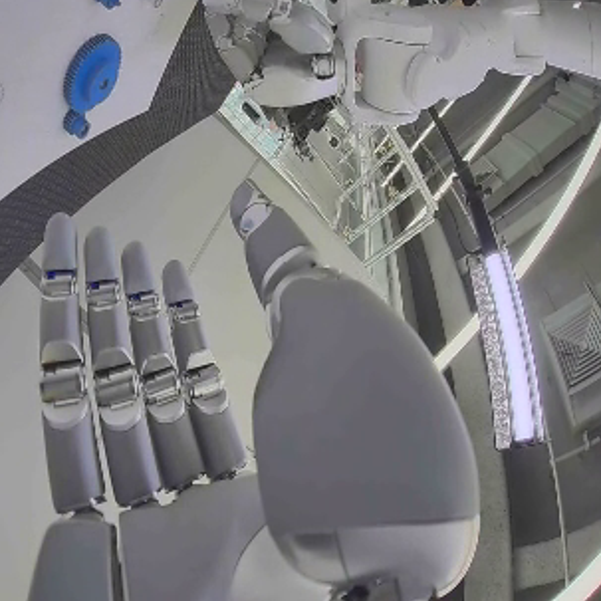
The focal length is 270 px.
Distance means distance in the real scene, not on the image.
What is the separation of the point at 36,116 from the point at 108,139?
0.160m

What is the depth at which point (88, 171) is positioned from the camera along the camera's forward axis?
0.278 meters

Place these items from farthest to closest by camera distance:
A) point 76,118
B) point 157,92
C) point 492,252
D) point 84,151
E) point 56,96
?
1. point 492,252
2. point 157,92
3. point 84,151
4. point 76,118
5. point 56,96

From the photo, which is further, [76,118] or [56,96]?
[76,118]

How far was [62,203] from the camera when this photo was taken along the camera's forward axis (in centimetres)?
25.4

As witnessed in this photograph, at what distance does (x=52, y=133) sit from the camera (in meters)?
0.165

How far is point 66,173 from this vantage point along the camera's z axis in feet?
0.749

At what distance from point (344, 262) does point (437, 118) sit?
28.67 inches

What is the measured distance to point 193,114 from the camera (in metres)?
0.555

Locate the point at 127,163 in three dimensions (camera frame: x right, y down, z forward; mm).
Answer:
(-301, -204, 392)

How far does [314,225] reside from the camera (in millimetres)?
1188

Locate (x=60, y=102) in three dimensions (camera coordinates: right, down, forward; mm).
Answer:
(-205, -149, 151)

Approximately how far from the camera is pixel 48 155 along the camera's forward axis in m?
0.176

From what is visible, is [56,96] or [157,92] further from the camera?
[157,92]

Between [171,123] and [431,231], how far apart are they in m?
2.699

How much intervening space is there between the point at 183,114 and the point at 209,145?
53.1 cm

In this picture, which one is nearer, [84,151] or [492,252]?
[84,151]

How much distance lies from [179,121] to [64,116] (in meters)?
0.390

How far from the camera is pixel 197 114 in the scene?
0.593 m

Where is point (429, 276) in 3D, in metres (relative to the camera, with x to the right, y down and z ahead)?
(1.194, -0.182, 2.354)

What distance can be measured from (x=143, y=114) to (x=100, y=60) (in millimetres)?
195

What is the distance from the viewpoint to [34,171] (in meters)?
0.166

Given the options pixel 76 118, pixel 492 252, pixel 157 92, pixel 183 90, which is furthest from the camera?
pixel 492 252
